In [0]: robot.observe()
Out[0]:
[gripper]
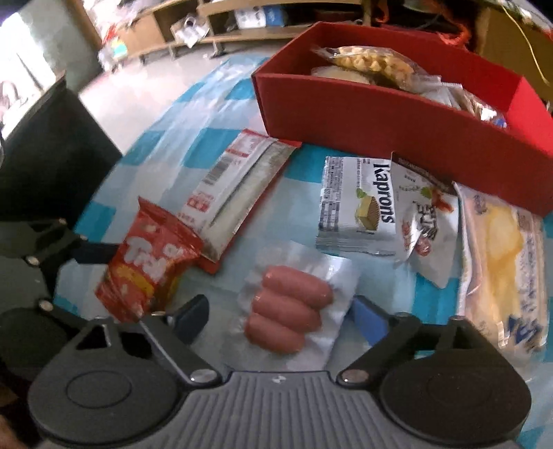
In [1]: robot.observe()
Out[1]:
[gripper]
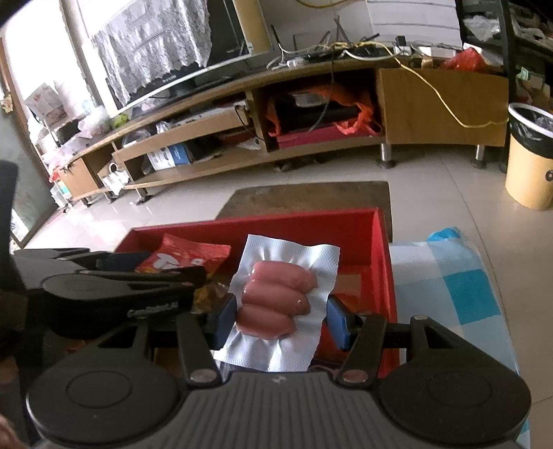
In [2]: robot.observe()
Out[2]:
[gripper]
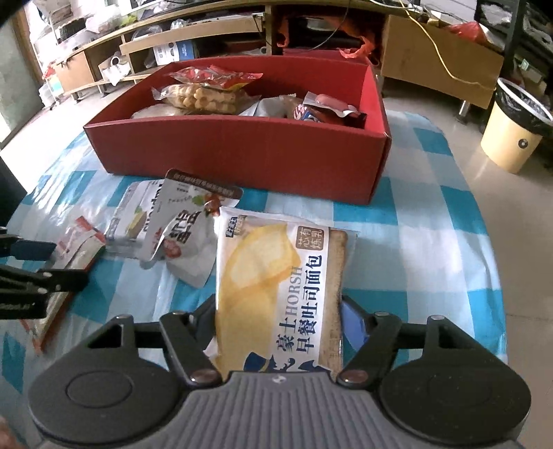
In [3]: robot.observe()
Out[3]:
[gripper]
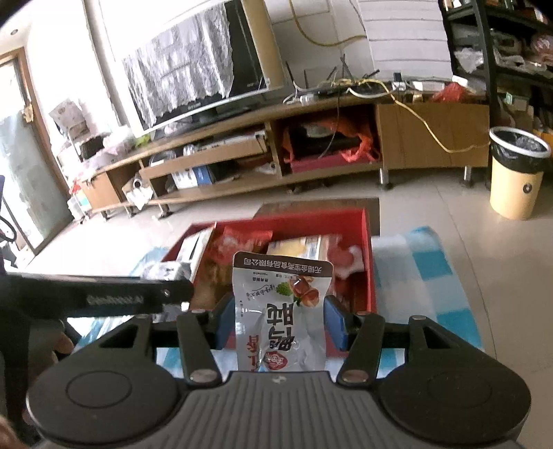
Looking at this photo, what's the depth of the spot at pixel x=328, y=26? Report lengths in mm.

873

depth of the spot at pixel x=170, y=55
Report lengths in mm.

917

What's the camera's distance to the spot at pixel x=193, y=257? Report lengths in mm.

316

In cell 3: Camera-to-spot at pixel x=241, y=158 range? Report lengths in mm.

1183

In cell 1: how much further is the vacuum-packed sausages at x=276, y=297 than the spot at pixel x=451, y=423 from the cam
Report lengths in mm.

106

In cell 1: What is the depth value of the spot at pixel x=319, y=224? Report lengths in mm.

222

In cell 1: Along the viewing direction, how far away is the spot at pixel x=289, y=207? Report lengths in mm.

391

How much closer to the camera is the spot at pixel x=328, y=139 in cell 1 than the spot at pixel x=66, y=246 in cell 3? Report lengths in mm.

815

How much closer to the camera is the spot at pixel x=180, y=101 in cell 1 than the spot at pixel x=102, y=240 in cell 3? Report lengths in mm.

551

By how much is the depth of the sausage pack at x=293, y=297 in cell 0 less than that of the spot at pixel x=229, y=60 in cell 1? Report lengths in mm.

648

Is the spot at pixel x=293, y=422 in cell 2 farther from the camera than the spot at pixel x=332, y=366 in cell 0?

No

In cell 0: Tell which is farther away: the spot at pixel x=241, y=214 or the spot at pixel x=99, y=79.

spot at pixel x=99, y=79

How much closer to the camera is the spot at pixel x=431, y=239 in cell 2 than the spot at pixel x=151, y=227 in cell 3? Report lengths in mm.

1103

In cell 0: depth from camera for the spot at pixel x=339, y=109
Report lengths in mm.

171

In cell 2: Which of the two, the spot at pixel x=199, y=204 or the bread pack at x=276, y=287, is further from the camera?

spot at pixel x=199, y=204

